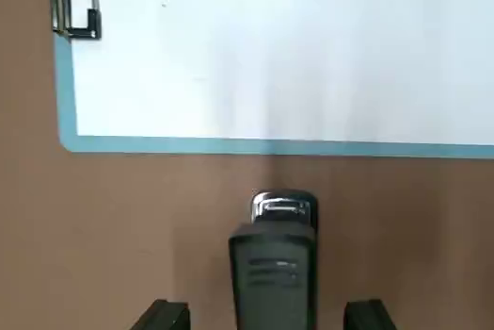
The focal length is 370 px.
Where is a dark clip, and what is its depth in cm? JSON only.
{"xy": [75, 4], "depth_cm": 20.4}
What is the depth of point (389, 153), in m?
0.213
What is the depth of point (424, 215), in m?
0.218
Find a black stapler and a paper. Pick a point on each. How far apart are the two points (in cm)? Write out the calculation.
Black stapler: pixel (274, 283), depth ≈ 14.3 cm
Paper: pixel (328, 47), depth ≈ 20.6 cm
Offset in the image plane ≈ 12.1 cm
Depth offset = 20.6 - 14.3 = 6.3 cm
Total distance = sqrt(offset in the image plane^2 + depth offset^2) = sqrt(12.1^2 + 6.3^2) = 13.6 cm
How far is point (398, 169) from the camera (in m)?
0.215
